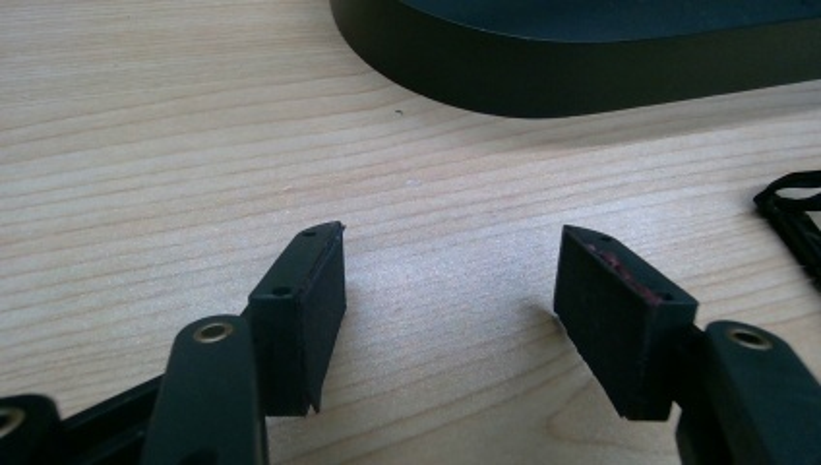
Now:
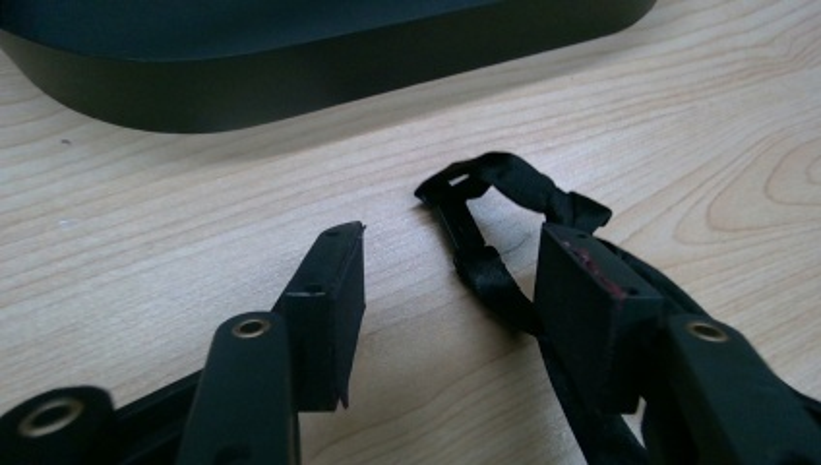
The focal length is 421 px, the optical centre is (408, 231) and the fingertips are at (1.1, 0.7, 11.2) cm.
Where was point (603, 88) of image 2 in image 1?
out of view
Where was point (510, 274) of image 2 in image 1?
out of view
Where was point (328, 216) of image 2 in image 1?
[656, 209]
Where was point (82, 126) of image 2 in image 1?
[410, 100]
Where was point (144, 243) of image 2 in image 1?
[486, 210]
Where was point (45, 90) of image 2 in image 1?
[374, 64]
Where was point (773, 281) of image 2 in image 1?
out of view
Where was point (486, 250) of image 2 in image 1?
out of view
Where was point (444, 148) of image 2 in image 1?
[760, 159]
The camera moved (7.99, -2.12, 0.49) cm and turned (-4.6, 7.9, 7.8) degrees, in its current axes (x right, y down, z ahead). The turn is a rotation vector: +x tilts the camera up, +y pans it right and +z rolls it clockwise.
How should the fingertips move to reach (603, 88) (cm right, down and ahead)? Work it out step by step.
In image 1: out of view, so can't triangulate
Depth: about 16.7 cm
Right of the camera = (x - centre x) * depth / focal length = (603 - 408) * 16.7 / 421 = 7.7 cm
Down from the camera = (y - centre y) * depth / focal length = (88 - 231) * 16.7 / 421 = -5.7 cm
From the fingertips = (right, down, depth) - fingertips = (7.7, -5.7, 16.7) - (1.1, 0.7, 11.2) = (6.6, -6.4, 5.5) cm
Between the fingers? no
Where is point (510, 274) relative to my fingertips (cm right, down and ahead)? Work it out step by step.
In image 1: out of view, so can't triangulate
Depth: about 11.7 cm
Right of the camera = (x - centre x) * depth / focal length = (510 - 408) * 11.7 / 421 = 2.8 cm
Down from the camera = (y - centre y) * depth / focal length = (274 - 231) * 11.7 / 421 = 1.2 cm
From the fingertips = (right, down, depth) - fingertips = (2.8, 1.2, 11.7) - (1.1, 0.7, 11.2) = (1.7, 0.5, 0.5) cm
Between the fingers? yes
